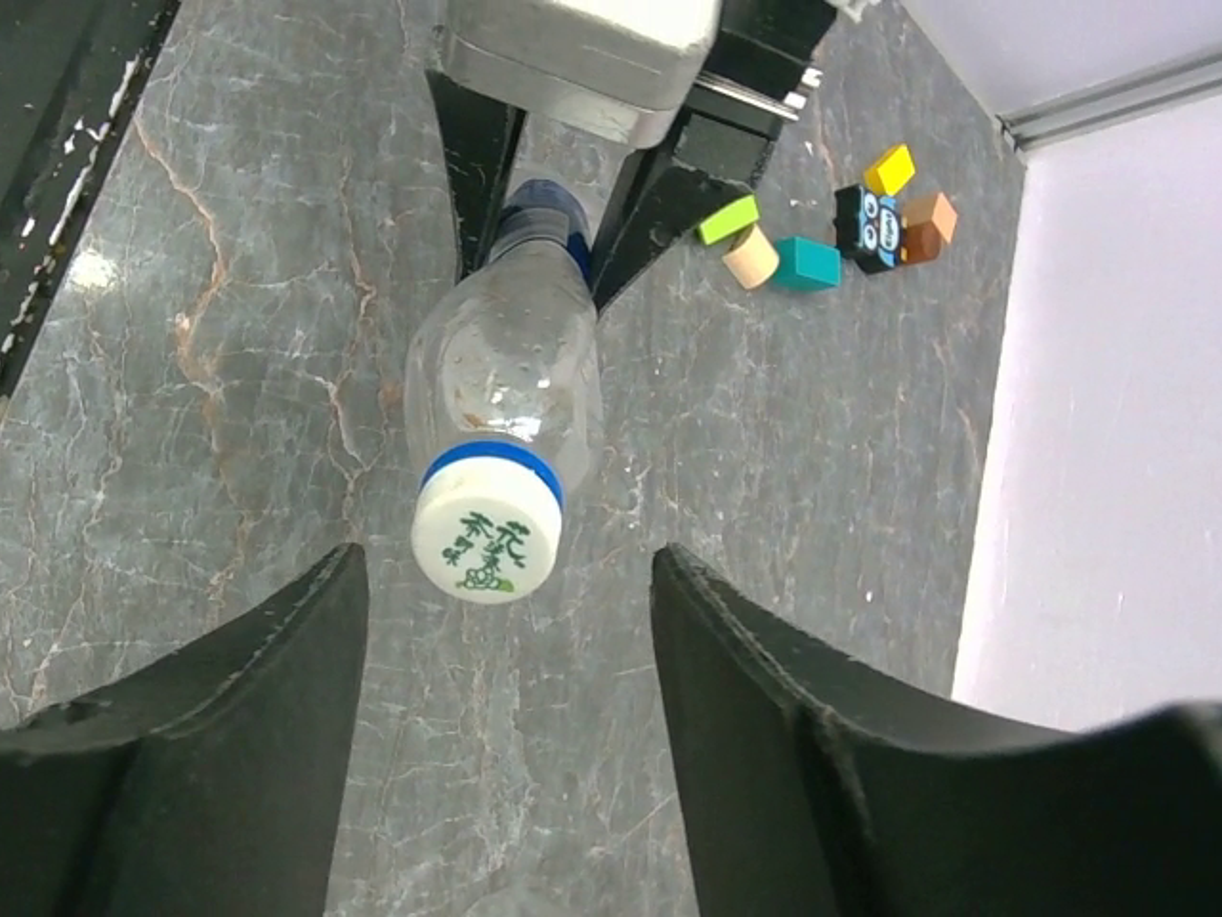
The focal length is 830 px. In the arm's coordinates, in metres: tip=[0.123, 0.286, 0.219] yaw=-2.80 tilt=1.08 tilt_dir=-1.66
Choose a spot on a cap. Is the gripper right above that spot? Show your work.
Cap: pixel (489, 511)
Where the gripper would land: (455, 549)
Gap right in the image ≈ 0.003 m
Gap up in the image ≈ 0.008 m
Image right, in the arm's axes = (cos(yaw), sin(yaw)) = (cos(-2.80), sin(-2.80)) = (-0.942, -0.335)
Image up, in the arm's axes = (-sin(yaw), cos(yaw)) = (0.335, -0.942)
Move = gap right × image right + gap up × image up = 0.003 × (-0.942, -0.335) + 0.008 × (0.335, -0.942) = (0.000, -0.009) m
New position = tip + move = (0.123, 0.286) + (0.000, -0.009) = (0.123, 0.277) m
Distance to move = √(0.000² + (-0.009)²) = 0.009 m
Lined up (within 0.02 m)? 0.009 < 0.02, so yes
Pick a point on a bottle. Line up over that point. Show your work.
Bottle: pixel (501, 381)
Where the gripper would land: (455, 549)
Gap right in the image ≈ 0.022 m
Gap up in the image ≈ 0.037 m
Image right, in the arm's axes = (cos(yaw), sin(yaw)) = (cos(-2.80), sin(-2.80)) = (-0.942, -0.335)
Image up, in the arm's axes = (-sin(yaw), cos(yaw)) = (0.335, -0.942)
Move = gap right × image right + gap up × image up = 0.022 × (-0.942, -0.335) + 0.037 × (0.335, -0.942) = (-0.008, -0.042) m
New position = tip + move = (0.123, 0.286) + (-0.008, -0.042) = (0.115, 0.244) m
Distance to move = √((-0.008)² + (-0.042)²) = 0.043 m
Already lined up (within 0.02 m)? 0.043 ≥ 0.02, so no
